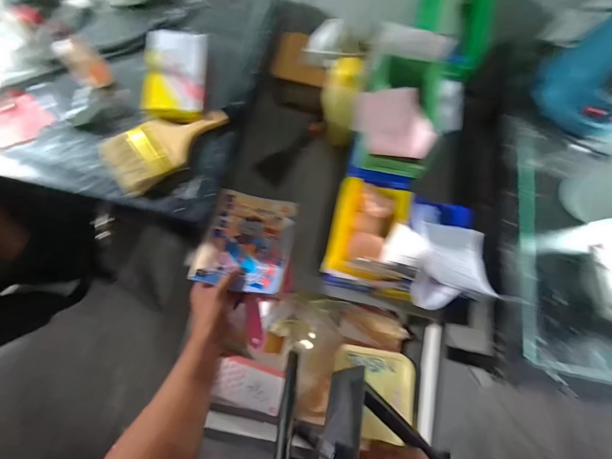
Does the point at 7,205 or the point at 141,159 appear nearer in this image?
the point at 141,159

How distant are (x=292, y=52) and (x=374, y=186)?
37.6cm

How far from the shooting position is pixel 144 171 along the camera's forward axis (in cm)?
45.3

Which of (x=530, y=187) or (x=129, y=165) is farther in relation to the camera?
(x=530, y=187)

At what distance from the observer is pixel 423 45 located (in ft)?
1.487

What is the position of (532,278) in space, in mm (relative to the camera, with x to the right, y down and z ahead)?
(336, 73, 441)

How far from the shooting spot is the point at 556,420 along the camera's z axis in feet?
3.501

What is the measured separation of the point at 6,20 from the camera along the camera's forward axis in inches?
19.59

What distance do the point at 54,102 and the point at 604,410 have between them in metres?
1.909

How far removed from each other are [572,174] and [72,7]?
0.893 m

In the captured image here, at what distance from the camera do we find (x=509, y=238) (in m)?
0.479

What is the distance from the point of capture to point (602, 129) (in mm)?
471

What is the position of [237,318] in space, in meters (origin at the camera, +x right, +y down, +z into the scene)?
(-0.120, 0.157, 0.522)

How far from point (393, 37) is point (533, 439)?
142.9 cm

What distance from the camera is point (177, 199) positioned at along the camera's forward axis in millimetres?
468

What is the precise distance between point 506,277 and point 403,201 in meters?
0.193

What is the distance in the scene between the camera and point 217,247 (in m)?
0.562

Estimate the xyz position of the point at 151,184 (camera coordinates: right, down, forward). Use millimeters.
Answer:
(-242, -70, 465)

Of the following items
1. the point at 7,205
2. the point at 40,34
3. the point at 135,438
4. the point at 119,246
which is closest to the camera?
the point at 135,438

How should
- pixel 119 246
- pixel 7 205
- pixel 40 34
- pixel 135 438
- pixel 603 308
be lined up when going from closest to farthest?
pixel 135 438
pixel 603 308
pixel 40 34
pixel 7 205
pixel 119 246

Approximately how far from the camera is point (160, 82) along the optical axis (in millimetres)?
480

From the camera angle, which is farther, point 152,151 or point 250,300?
point 250,300

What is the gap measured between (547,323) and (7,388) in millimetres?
1894
